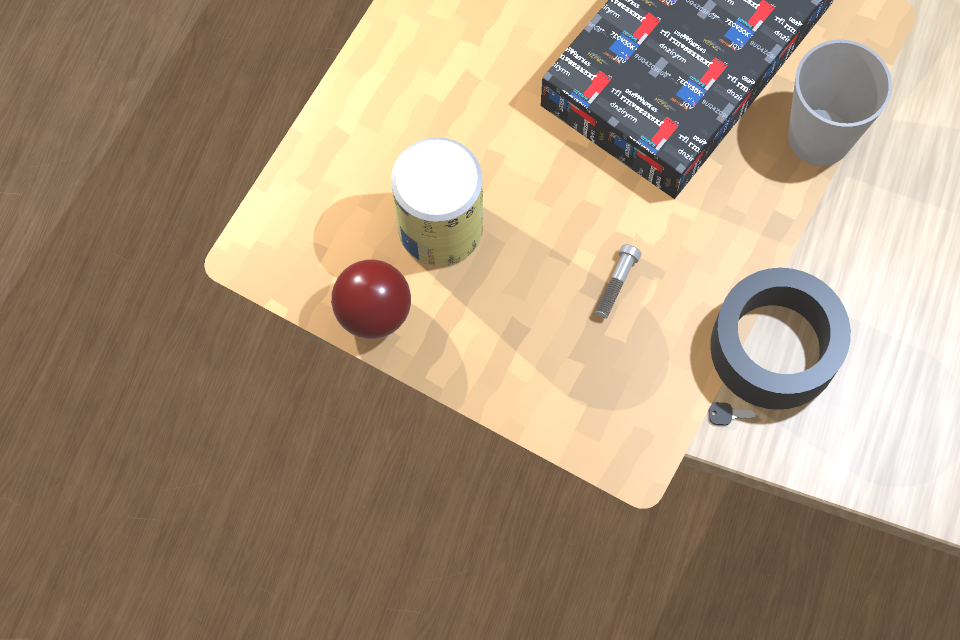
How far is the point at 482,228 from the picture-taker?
4.647 feet

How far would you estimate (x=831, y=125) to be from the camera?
4.424ft

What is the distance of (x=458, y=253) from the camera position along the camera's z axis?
4.590ft

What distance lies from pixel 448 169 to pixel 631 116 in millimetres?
178

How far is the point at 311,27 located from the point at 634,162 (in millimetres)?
957

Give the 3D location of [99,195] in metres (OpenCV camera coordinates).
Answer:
(-0.507, -0.166, 2.196)

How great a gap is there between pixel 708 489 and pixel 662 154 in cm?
76.8

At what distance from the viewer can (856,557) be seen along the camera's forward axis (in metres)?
2.033

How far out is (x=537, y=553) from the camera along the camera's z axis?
203.8 centimetres

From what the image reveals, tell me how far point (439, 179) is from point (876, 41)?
0.444m

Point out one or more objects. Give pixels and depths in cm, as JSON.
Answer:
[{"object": "bolt", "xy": [618, 279], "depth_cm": 140.1}]

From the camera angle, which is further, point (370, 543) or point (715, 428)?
point (370, 543)

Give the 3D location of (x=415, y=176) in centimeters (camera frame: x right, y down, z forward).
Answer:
(-5.2, -11.6, 132.9)

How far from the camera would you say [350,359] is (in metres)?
2.120

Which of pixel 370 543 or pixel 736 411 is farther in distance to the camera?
pixel 370 543

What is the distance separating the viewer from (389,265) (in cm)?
136.8

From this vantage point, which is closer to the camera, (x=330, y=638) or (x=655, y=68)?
(x=655, y=68)

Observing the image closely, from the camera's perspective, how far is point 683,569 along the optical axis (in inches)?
79.93
